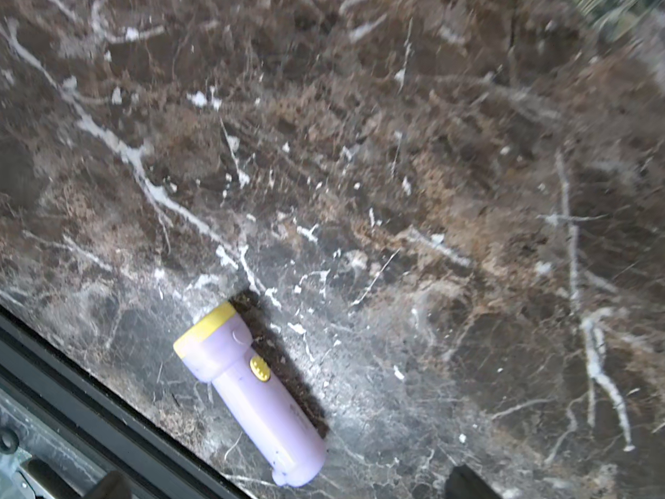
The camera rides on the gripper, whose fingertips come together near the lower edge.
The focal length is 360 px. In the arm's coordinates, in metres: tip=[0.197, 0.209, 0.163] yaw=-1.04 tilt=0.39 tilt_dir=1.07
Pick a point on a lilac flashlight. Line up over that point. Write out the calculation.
Lilac flashlight: pixel (216, 352)
Spot straight below the gripper: (337, 333)
Error right in the image ~ -0.071 m
Error up in the image ~ -0.005 m
Image right, in the arm's axes = (cos(yaw), sin(yaw)) = (cos(-1.04), sin(-1.04)) = (0.506, -0.862)
Image up, in the arm's axes = (-sin(yaw), cos(yaw)) = (0.862, 0.506)
Move = error right * image right + error up * image up = -0.071 * (0.506, -0.862) + (-0.005) * (0.862, 0.506) = (-0.040, 0.059) m
Target = tip + move = (0.197, 0.209) + (-0.040, 0.059) = (0.157, 0.268) m
Distance to move = sqrt((-0.040)**2 + 0.059**2) = 0.071 m
Lined up before moving (within 0.02 m)? 0.071 >= 0.02, so no
